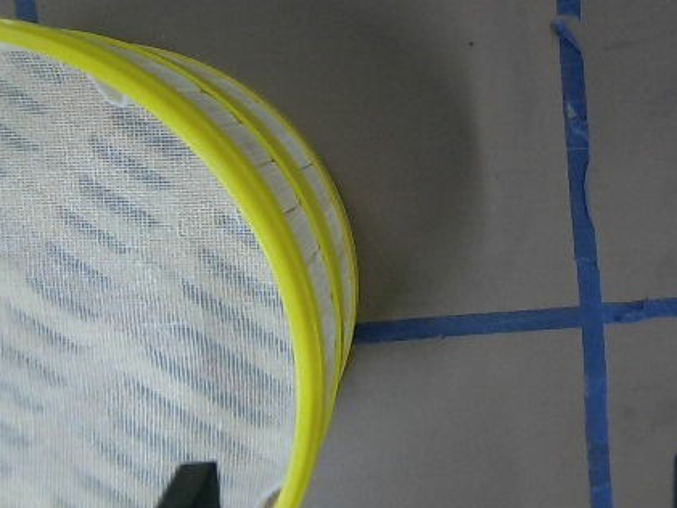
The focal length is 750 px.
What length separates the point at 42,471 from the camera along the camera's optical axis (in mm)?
290

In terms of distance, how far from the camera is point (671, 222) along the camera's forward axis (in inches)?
12.83

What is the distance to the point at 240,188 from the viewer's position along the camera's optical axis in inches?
8.45

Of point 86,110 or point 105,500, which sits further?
point 105,500

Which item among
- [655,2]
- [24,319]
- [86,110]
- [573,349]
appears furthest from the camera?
[573,349]

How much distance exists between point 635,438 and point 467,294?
10.5 centimetres

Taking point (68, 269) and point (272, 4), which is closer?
point (68, 269)

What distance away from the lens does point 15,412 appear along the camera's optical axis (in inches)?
11.31

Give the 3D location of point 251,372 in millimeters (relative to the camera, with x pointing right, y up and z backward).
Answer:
(-30, -42, -271)

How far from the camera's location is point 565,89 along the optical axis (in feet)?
1.050

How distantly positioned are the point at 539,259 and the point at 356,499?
147mm

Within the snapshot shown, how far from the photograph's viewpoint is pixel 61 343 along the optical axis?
0.280 metres

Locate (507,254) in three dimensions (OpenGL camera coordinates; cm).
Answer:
(7.7, 0.0, -33.8)

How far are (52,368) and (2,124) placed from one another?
0.293 ft

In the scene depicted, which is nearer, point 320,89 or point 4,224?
point 4,224

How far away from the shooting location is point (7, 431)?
28.9 centimetres

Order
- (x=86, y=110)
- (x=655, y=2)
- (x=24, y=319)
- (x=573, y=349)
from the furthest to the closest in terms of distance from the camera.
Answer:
(x=573, y=349), (x=655, y=2), (x=24, y=319), (x=86, y=110)

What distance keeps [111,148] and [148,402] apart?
93 mm

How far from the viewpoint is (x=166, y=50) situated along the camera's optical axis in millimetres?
335

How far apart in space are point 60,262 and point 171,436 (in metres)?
0.074

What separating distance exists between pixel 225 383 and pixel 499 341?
0.136 metres

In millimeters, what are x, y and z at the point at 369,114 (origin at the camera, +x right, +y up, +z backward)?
(14, 63, -333)

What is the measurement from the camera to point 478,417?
35.6cm
